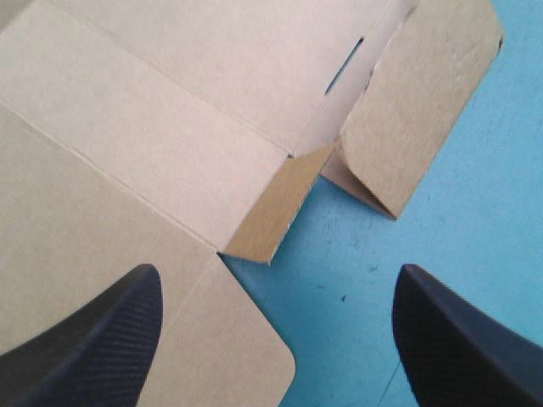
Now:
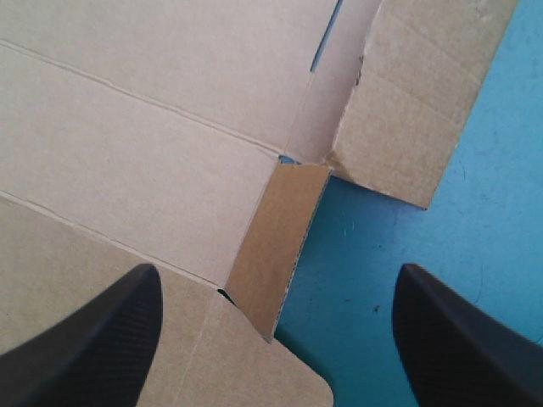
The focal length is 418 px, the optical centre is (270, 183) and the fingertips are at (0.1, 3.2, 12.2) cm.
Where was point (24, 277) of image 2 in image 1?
[47, 214]
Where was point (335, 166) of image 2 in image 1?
[338, 147]
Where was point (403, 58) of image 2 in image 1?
[399, 84]
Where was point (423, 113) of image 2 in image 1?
[406, 134]
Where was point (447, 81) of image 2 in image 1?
[426, 116]
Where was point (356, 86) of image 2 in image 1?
[364, 91]
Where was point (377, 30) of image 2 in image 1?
[386, 55]
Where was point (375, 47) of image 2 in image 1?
[382, 66]
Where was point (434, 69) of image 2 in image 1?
[419, 102]
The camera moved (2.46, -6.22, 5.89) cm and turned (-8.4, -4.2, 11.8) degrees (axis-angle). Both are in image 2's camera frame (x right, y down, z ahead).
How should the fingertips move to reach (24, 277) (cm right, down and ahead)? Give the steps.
In image 1: (47, 214)
Lens distortion: small
Without the rotation = (47, 214) rotated by (8.4, 4.2, -11.8) degrees = (91, 193)
Shift in y = 193 - 277 = -84 px
Pixels from centre = 193 - 183 = 10 px
Depth = (focal length × move down - pixels from centre × move ahead) / shift = (418 × (-6.22) - 10 × 5.89) / (-84) = (-2599.96 - 58.9) / (-84) = -2658.86 / (-84) = 31.7 cm
Right of the camera ≈ -18.5 cm
Down from the camera ≈ 7.0 cm
Offset = (right, down, depth) - fingertips = (-18.5, 7.0, 31.7) - (0.1, 3.2, 12.2) = (-18.6, 3.8, 19.5) cm
Would closing now pinch that exact spot? no
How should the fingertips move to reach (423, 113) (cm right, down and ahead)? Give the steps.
In image 1: (406, 134)
Lens distortion: small
Without the rotation = (406, 134) rotated by (8.4, 4.2, -11.8) degrees = (426, 36)
Shift in y = 36 - 113 = -77 px
Pixels from centre = 36 - 183 = -147 px
Depth = (focal length × move down - pixels from centre × move ahead) / shift = (418 × (-6.22) - (-147) × 5.89) / (-77) = (-2599.96 - (-865.83)) / (-77) = -1734.13 / (-77) = 22.5 cm
Right of the camera = (x - centre x) × depth / focal length = (423 - 270) × 22.5 / 418 = 8.2 cm
Down from the camera = (y - centre y) × depth / focal length = (113 - 183) × 22.5 / 418 = -3.8 cm
Offset = (right, down, depth) - fingertips = (8.2, -3.8, 22.5) - (0.1, 3.2, 12.2) = (8.1, -7.0, 10.3) cm
Would closing now pinch that exact spot? no
